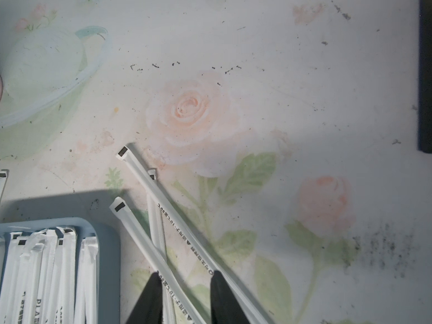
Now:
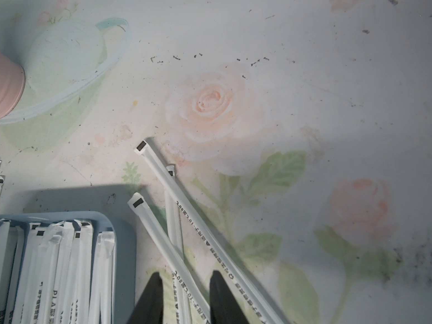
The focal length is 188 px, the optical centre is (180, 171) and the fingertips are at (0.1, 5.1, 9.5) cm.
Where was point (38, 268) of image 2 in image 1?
[20, 278]
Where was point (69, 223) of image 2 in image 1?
[52, 231]
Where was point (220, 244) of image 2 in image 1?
[200, 242]
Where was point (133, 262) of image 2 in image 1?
[117, 265]
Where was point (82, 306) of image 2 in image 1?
[67, 313]
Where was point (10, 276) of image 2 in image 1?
out of view
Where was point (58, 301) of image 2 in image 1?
[42, 309]
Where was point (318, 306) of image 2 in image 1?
[290, 295]
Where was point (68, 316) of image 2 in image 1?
out of view
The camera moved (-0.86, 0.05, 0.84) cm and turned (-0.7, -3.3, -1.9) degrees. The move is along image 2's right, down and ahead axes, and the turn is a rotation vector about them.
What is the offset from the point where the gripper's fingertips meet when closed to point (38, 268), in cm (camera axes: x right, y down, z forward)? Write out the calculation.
Match in image 1: (20, 278)
Lens distortion: small
With the camera's turn undone = (20, 278) rotated by (0.7, 3.3, 1.9) degrees = (36, 265)
Shift in y = 265 − 268 = -3 px, too small to triangulate
Depth by eye ≈ 20.3 cm
Right of the camera ≈ -15.5 cm
Down from the camera ≈ 9.8 cm
From the fingertips = (right, down, depth) − fingertips = (-15.5, 9.8, 20.3) − (0.1, 5.1, 9.5) = (-15.6, 4.7, 10.8) cm
Would the fingertips close on that exact spot? no
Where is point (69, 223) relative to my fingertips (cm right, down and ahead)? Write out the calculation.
Match in image 1: (52, 231)
Lens distortion: small
With the camera's turn undone = (52, 231) rotated by (0.7, 3.3, 1.9) degrees = (66, 222)
Shift in x = 66 − 69 = -3 px, too small to triangulate
Depth by eye ≈ 20.4 cm
Right of the camera ≈ -12.1 cm
Down from the camera ≈ 5.3 cm
From the fingertips = (right, down, depth) − fingertips = (-12.1, 5.3, 20.4) − (0.1, 5.1, 9.5) = (-12.2, 0.2, 10.9) cm
Would the fingertips close on that exact spot? no
